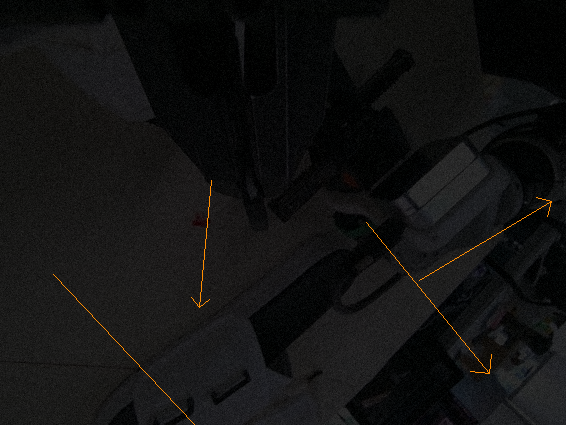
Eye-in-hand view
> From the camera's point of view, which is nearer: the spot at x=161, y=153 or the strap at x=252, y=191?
the strap at x=252, y=191
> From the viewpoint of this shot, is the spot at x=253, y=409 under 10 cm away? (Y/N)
N
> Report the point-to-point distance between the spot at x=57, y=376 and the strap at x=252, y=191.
24.6 cm
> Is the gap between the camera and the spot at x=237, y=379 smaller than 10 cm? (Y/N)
N
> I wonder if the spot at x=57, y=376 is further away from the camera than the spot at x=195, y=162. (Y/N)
Y
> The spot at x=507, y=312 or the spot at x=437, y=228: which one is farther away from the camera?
the spot at x=507, y=312
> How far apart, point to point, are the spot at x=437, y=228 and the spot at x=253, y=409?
21.1 cm
